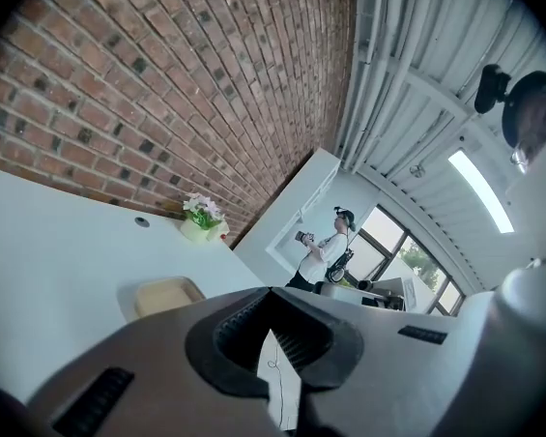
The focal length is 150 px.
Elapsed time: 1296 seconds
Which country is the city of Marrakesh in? Morocco
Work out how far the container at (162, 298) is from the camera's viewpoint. 265 millimeters
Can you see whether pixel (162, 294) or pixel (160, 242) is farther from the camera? pixel (160, 242)
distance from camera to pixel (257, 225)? 1370 millimeters
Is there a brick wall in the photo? Yes, there is a brick wall.
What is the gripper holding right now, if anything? The gripper doesn't appear to be holding anything.
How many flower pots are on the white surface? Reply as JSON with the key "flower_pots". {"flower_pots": 1}
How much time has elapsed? 1296 seconds
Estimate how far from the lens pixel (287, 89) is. 625 millimeters
